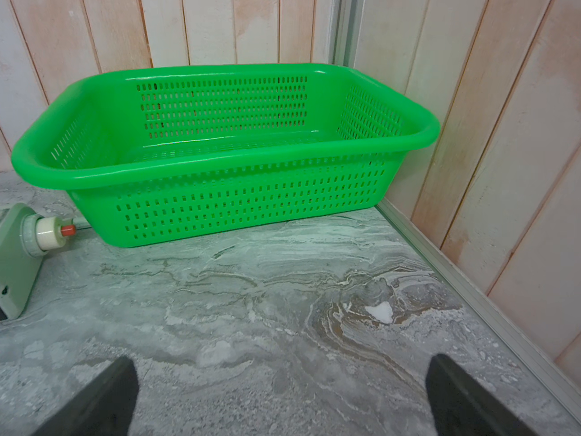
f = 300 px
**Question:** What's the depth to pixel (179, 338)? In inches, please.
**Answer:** Approximately 8.7 in.

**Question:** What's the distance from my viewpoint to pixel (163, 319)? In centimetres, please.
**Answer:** Approximately 23.3 cm.

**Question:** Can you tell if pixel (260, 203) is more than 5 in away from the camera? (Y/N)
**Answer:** Y.

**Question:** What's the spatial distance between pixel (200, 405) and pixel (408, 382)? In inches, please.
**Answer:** Approximately 5.3 in.

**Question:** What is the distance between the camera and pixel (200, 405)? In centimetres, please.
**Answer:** Approximately 19.0 cm.

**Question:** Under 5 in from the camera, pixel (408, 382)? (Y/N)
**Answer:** N.

